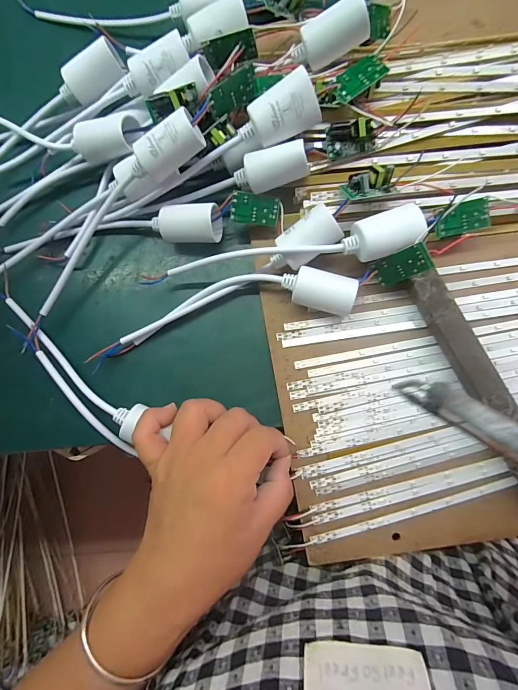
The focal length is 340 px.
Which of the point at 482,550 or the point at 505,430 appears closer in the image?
the point at 505,430

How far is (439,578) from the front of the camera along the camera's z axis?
0.236 metres

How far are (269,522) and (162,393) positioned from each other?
125 millimetres

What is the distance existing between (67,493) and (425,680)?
44.42 inches

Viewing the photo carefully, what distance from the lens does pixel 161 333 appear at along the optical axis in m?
0.274

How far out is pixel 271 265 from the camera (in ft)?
0.832

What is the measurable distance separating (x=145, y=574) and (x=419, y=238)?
0.874ft

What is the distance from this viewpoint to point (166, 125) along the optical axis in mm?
216

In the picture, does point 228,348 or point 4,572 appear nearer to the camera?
point 228,348

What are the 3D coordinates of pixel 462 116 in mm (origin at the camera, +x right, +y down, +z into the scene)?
(144, -161, 236)

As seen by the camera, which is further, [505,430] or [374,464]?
[374,464]

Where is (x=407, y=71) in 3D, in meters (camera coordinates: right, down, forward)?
(0.108, -0.198, 0.243)

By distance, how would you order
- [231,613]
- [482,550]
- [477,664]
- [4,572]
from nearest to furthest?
[477,664] < [231,613] < [482,550] < [4,572]

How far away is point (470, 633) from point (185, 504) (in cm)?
16.4

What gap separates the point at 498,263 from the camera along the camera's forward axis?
0.257 metres

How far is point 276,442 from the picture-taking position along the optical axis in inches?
8.96

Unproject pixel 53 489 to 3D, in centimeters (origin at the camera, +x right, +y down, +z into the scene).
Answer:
(-61.5, 43.1, 100.0)

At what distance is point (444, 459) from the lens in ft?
0.806

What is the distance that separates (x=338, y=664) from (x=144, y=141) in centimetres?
31.8

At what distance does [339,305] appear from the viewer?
0.238 metres

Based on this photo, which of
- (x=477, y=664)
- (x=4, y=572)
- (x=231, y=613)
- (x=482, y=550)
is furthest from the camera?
(x=4, y=572)

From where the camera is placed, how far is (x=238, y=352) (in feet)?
0.877

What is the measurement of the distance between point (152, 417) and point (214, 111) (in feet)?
0.710
